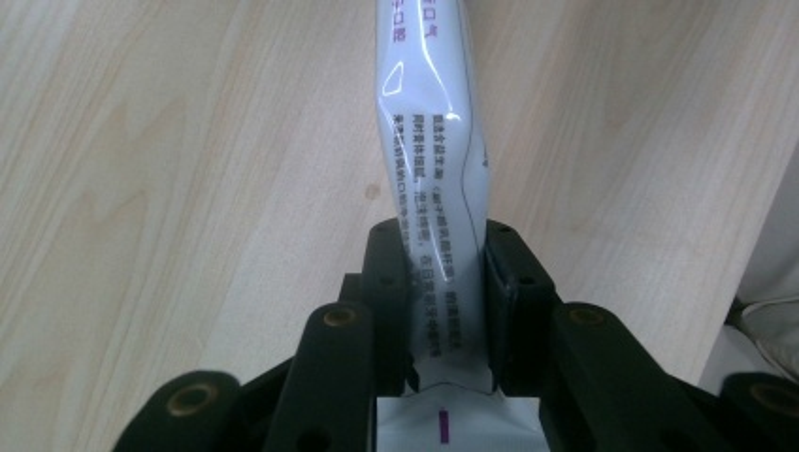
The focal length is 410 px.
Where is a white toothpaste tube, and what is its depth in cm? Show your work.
Position in the image: (430, 134)
Opposite edges: (394, 201), (487, 188)
Size in pixels = √((487 - 394)² + (201 - 188)²) = 94 px
True size ≈ 1.8 cm
Depth = focal length × true size / size in pixels = 410 × 1.8 / 94 = 7.9 cm
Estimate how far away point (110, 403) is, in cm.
16.8
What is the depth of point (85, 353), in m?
0.168
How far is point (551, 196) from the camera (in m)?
0.166
